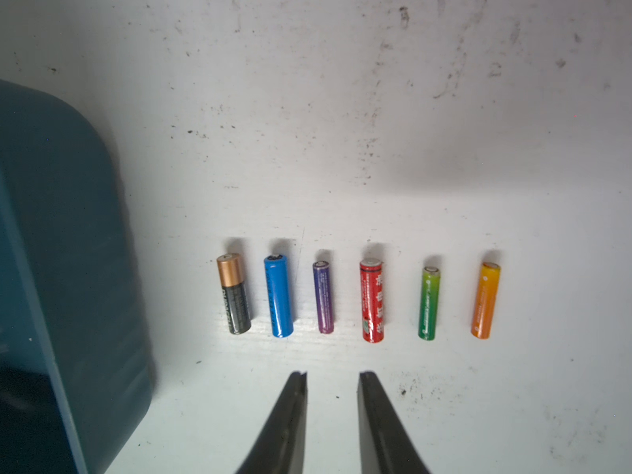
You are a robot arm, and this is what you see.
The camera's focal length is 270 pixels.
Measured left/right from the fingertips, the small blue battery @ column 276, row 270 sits 30 millimetres to the left.
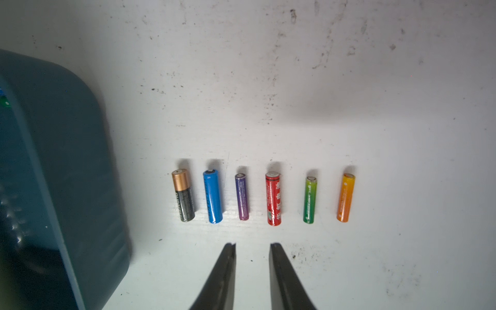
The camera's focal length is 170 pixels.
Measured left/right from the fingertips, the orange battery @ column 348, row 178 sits 89 millimetres to the right.
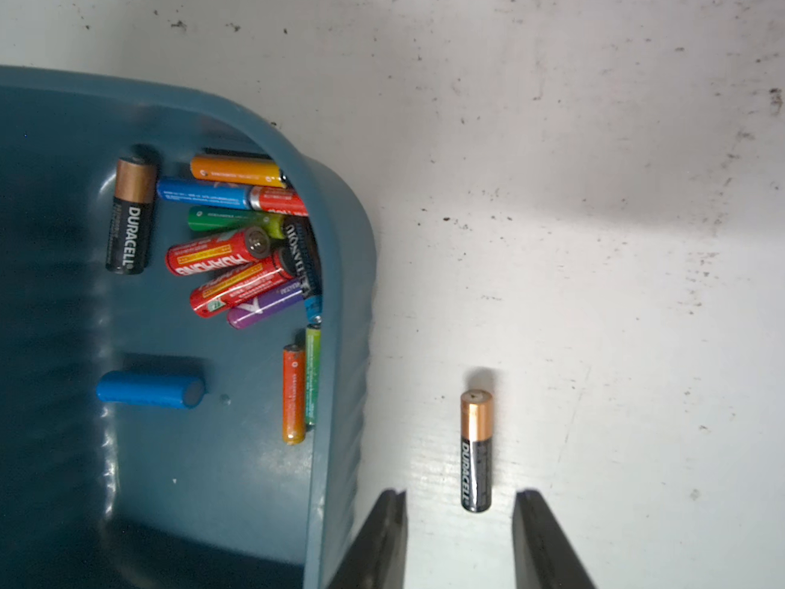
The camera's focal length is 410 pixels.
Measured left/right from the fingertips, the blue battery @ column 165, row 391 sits 131 millimetres to the left.
